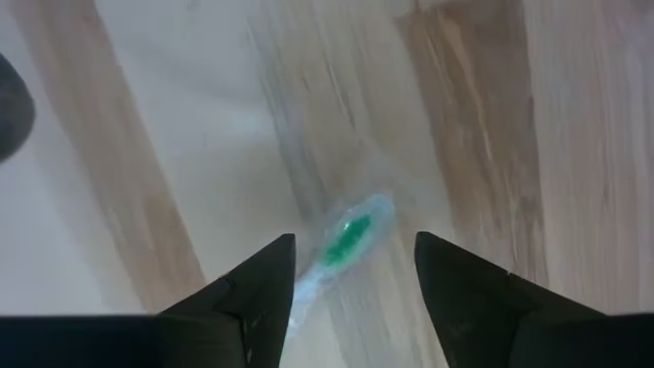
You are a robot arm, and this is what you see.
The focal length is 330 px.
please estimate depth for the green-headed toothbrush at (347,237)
The depth is 4.9 inches.
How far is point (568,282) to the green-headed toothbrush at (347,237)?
3.5 inches or so.
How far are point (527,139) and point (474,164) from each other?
It's about 0.8 inches.
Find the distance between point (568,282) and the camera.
Estimated at 5.0 inches.
